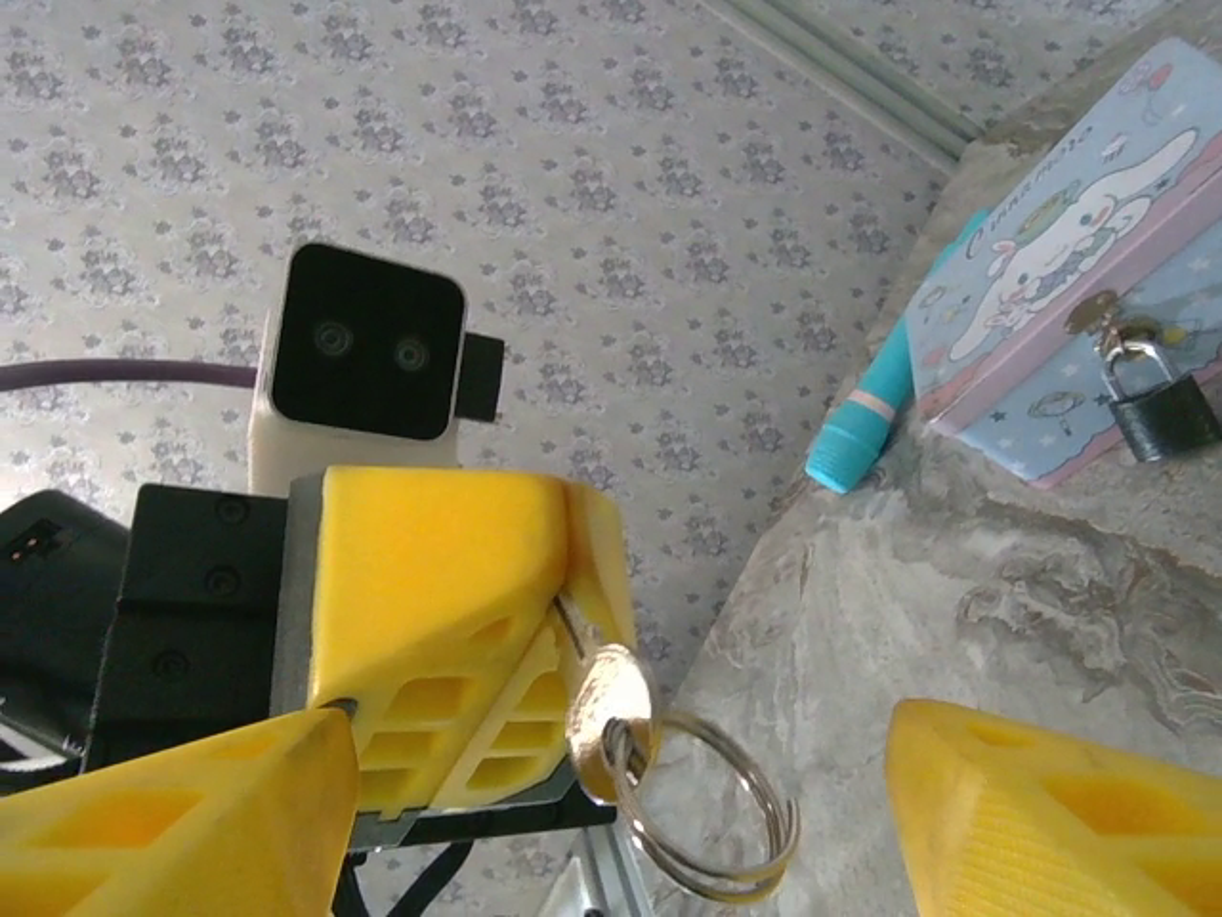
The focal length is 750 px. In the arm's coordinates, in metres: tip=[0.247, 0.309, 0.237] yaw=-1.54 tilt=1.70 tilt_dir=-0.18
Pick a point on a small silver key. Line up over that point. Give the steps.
Small silver key: at (615, 717)
Spot straight below the gripper: (622, 741)
Gap right in the image ≈ 0.008 m
Gap up in the image ≈ -0.011 m (measured parallel to the ground, though from here the point appears above the landing spot)
Image right, in the arm's axes = (cos(yaw), sin(yaw)) = (cos(-1.54), sin(-1.54)) = (0.031, -1.000)
Image up, in the arm's axes = (-sin(yaw), cos(yaw)) = (1.000, 0.031)
Move = gap right × image right + gap up × image up = 0.008 × (0.031, -1.000) + (-0.011) × (1.000, 0.031) = (-0.011, -0.008) m
Target = tip + move = (0.247, 0.309) + (-0.011, -0.008) = (0.236, 0.301) m
Distance to move = √((-0.011)² + (-0.008)²) = 0.014 m
Lined up to begin with (within 0.02 m)? 0.014 < 0.02, so yes
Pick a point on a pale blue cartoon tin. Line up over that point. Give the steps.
Pale blue cartoon tin: at (1060, 335)
Spot straight below the gripper: (622, 741)
Gap right in the image ≈ 0.137 m
Gap up in the image ≈ 0.238 m
Image right, in the arm's axes = (cos(yaw), sin(yaw)) = (cos(-1.54), sin(-1.54)) = (0.031, -1.000)
Image up, in the arm's axes = (-sin(yaw), cos(yaw)) = (1.000, 0.031)
Move = gap right × image right + gap up × image up = 0.137 × (0.031, -1.000) + 0.238 × (1.000, 0.031) = (0.242, -0.130) m
Target = tip + move = (0.247, 0.309) + (0.242, -0.130) = (0.489, 0.179) m
Distance to move = √(0.242² + (-0.130)²) = 0.275 m
Lined up to begin with (within 0.02 m)? 0.275 ≥ 0.02, so no
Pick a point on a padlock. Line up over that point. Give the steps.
Padlock: at (1163, 409)
Spot straight below the gripper: (622, 741)
Gap right in the image ≈ 0.129 m
Gap up in the image ≈ 0.216 m
Image right, in the arm's axes = (cos(yaw), sin(yaw)) = (cos(-1.54), sin(-1.54)) = (0.031, -1.000)
Image up, in the arm's axes = (-sin(yaw), cos(yaw)) = (1.000, 0.031)
Move = gap right × image right + gap up × image up = 0.129 × (0.031, -1.000) + 0.216 × (1.000, 0.031) = (0.220, -0.122) m
Target = tip + move = (0.247, 0.309) + (0.220, -0.122) = (0.467, 0.187) m
Distance to move = √(0.220² + (-0.122)²) = 0.252 m
Lined up to begin with (within 0.02 m)? 0.252 ≥ 0.02, so no
